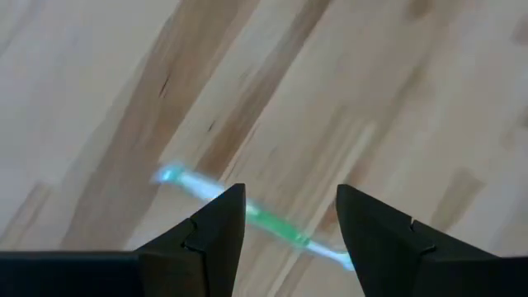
Question: Measure how far the green toothbrush at <256, 216> is from the gripper's fingertips.
A: 10.2 centimeters
B: 20.8 centimeters
C: 2.4 centimeters
D: 5.0 centimeters
Answer: A

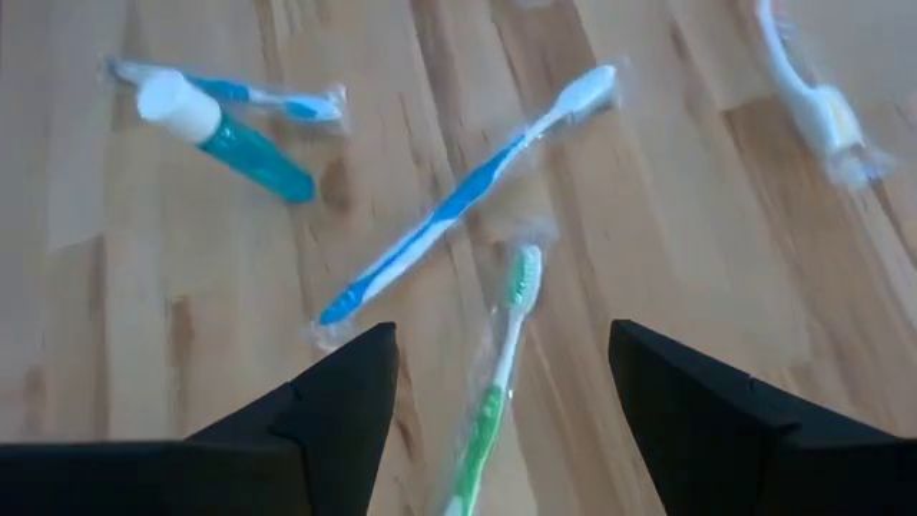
Question: Measure how far the blue toothbrush at <457, 215> is from the gripper's fingertips.
A: 5.4 centimeters
B: 11.7 centimeters
Answer: B

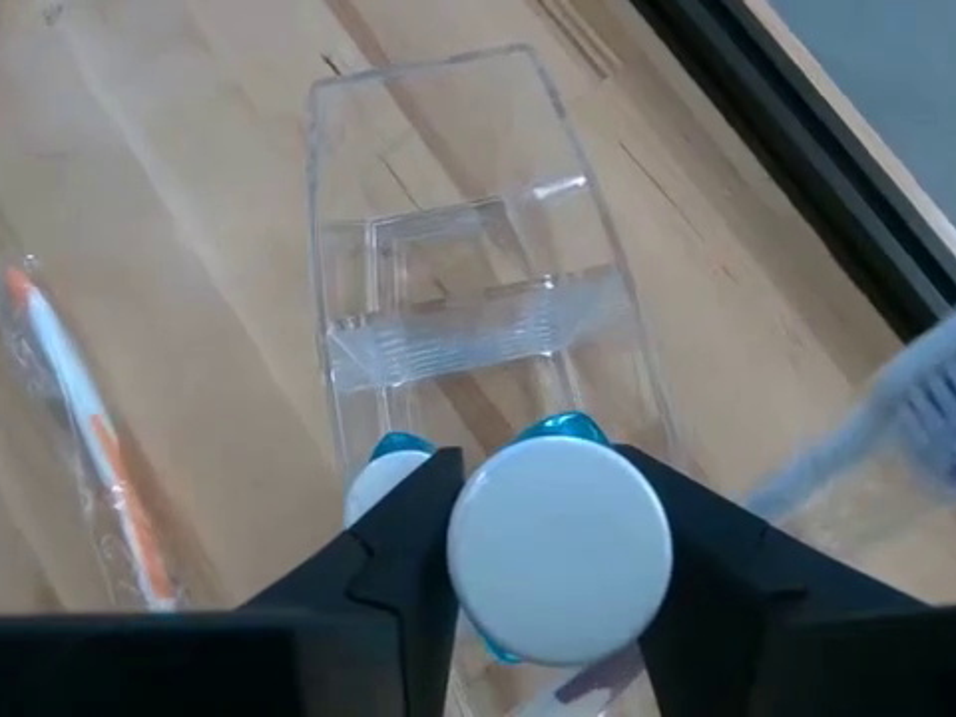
Question: Measure how far the white blue-capped tube at <558, 538> is from the gripper's fingertips.
A: 2.6 centimeters
B: 4.3 centimeters
Answer: B

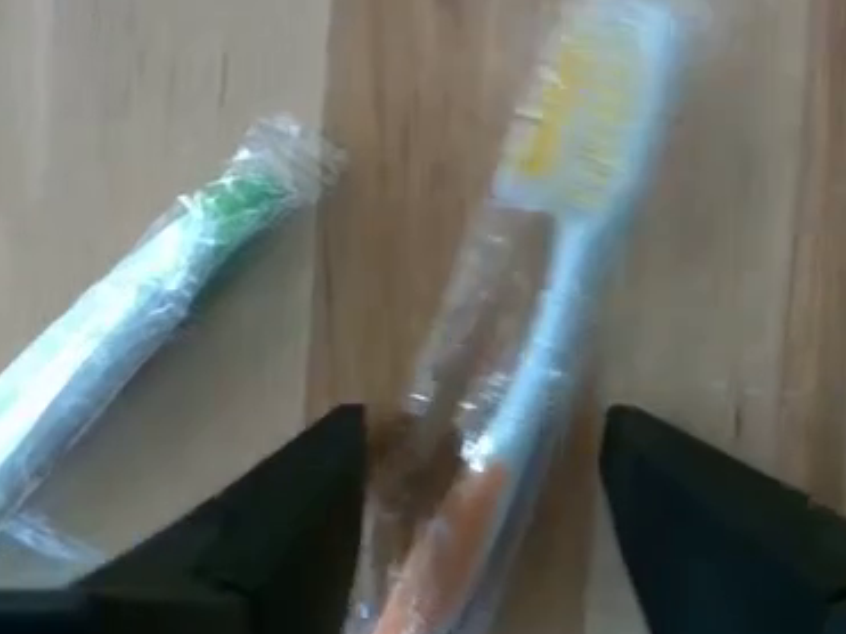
Question: Measure how far the wrapped orange-handled toothbrush at <527, 345> is from the gripper's fingertips.
A: 0.9 centimeters
B: 0.2 centimeters
C: 0.4 centimeters
D: 2.0 centimeters
Answer: D

